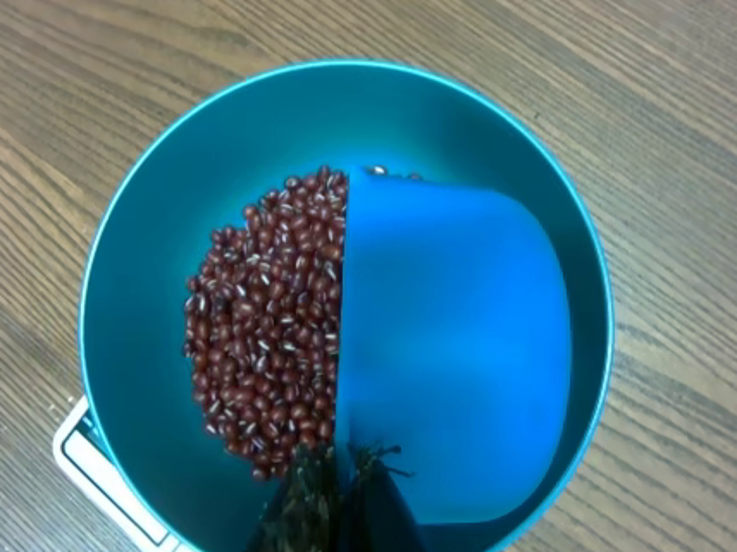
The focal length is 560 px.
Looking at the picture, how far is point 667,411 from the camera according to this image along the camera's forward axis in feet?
0.866

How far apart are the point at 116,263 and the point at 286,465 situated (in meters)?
0.098

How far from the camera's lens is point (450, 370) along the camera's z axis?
10.2cm

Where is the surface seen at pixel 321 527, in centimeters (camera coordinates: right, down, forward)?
(-0.6, 3.0, 6.7)

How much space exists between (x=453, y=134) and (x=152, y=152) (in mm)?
104

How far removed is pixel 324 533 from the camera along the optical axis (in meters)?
0.066

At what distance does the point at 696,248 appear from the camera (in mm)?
272

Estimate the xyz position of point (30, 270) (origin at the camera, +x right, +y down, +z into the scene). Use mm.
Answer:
(-180, -3, 289)

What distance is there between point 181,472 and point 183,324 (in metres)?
0.060

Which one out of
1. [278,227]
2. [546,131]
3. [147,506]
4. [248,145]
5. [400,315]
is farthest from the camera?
[546,131]

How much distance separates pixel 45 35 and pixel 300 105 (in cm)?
20.1

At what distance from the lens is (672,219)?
0.274 metres

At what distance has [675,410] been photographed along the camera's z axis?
0.264 metres

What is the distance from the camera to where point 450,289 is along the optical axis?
10.6cm

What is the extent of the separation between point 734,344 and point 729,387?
2.0 centimetres

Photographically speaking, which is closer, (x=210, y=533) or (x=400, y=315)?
(x=400, y=315)

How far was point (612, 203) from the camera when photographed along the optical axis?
10.89 inches

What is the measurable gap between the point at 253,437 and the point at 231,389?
0.021m

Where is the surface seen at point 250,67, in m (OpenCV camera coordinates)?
(-0.063, -0.111, 0.295)

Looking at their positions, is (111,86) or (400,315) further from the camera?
(111,86)

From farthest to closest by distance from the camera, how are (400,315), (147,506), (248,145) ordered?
1. (248,145)
2. (147,506)
3. (400,315)

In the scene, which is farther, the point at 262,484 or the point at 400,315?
the point at 262,484

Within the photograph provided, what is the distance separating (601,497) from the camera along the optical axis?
26.1 cm
